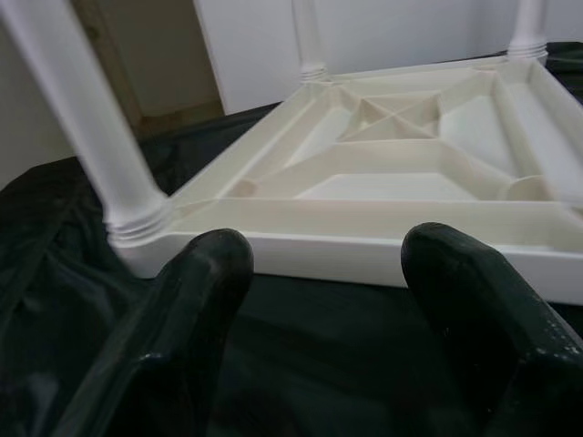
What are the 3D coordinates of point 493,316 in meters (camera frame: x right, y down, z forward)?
(0.034, 0.017, 0.064)

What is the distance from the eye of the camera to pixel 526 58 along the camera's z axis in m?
0.415

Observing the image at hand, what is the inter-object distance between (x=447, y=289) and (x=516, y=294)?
16mm

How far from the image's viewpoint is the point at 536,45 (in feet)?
1.372

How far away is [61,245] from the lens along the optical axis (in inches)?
13.73

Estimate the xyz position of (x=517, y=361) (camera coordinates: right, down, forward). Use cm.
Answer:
(3.5, 2.2, 5.8)

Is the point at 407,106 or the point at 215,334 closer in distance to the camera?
the point at 215,334

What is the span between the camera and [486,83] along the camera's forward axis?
414mm

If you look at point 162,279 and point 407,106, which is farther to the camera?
point 407,106

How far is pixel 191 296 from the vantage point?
0.066 metres

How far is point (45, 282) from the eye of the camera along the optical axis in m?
0.293

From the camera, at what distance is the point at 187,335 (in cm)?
6.0

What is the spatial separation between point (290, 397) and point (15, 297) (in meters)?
0.243

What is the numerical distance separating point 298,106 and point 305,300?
334 millimetres

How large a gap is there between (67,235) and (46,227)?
1.98 inches

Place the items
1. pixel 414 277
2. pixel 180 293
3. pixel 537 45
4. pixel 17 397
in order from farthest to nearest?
pixel 537 45
pixel 17 397
pixel 414 277
pixel 180 293

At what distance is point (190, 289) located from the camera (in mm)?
67

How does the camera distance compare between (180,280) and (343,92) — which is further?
(343,92)

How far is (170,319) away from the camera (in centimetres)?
6.1

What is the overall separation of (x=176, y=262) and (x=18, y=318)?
0.848ft

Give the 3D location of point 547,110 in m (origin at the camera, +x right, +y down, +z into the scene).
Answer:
(0.229, -0.098, 0.337)

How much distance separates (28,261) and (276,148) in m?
0.248

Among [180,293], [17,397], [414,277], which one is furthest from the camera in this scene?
[17,397]
